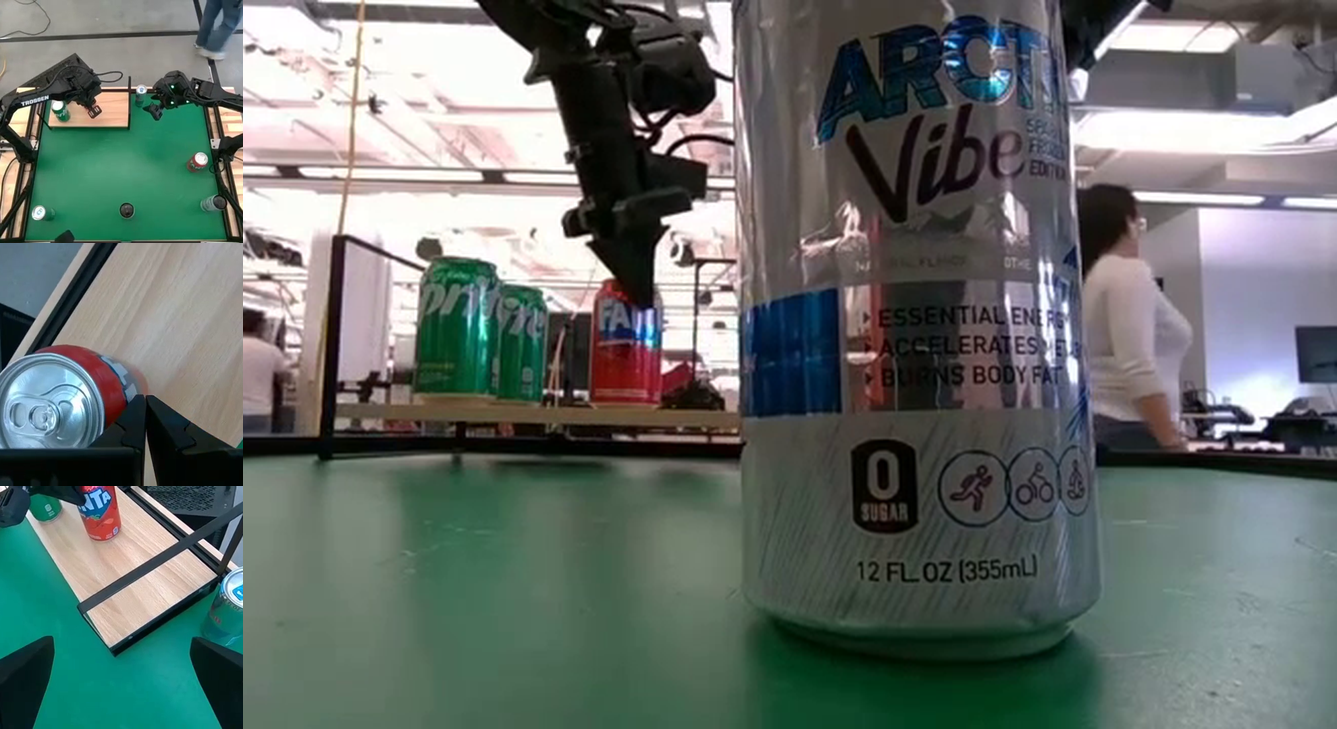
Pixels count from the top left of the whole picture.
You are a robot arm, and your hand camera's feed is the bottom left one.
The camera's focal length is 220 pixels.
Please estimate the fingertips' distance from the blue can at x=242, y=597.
17.3 cm
